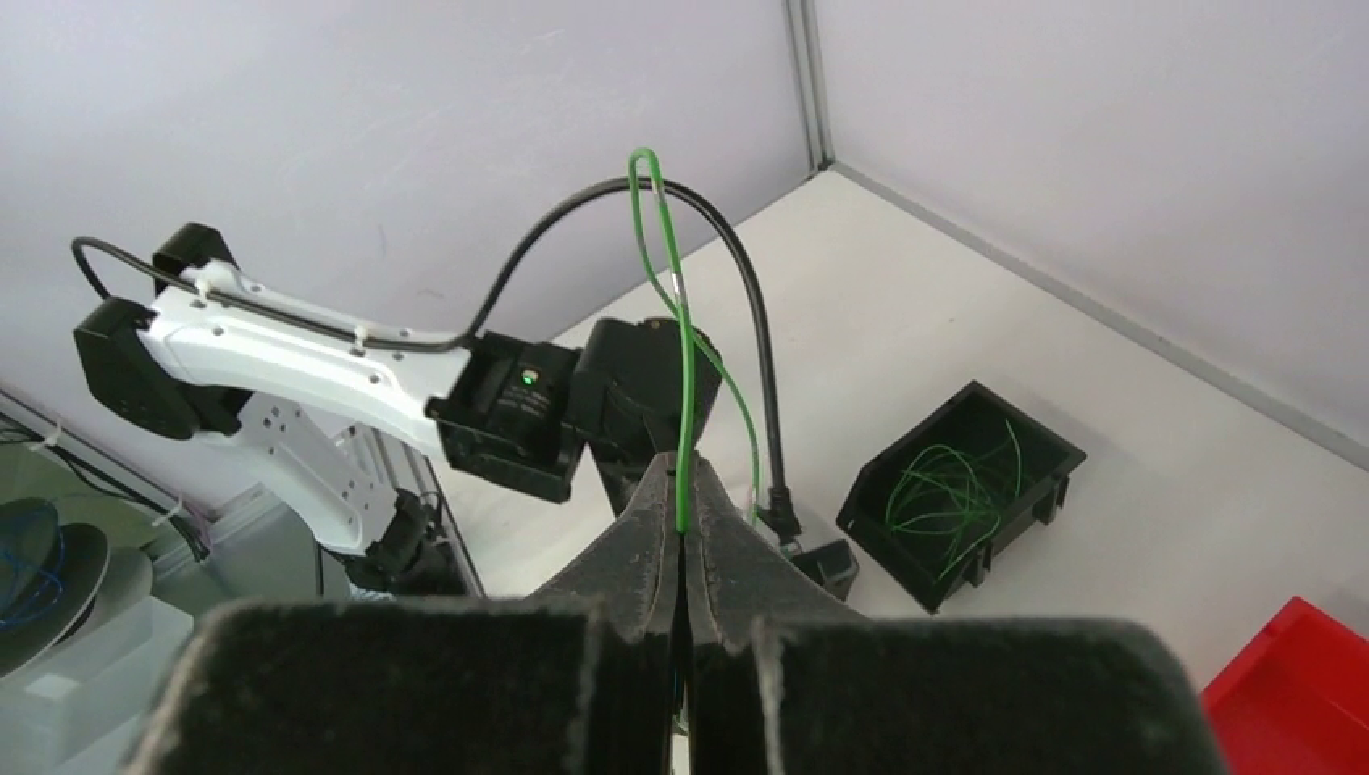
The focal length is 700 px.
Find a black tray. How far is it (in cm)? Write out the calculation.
Location: (933, 557)
Opposite edges: (878, 563), (1037, 423)
Span in the image = sqrt((1037 - 878)^2 + (563 - 423)^2) = 212 px
Real span: about 18.4 cm
Depth = focal length * real span / span in the image = 700 * 18.4 / 212 = 60.8 cm
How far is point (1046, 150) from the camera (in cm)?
72.6
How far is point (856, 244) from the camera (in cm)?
92.6
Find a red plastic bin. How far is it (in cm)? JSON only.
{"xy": [1285, 701], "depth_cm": 49.1}
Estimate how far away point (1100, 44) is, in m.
0.616
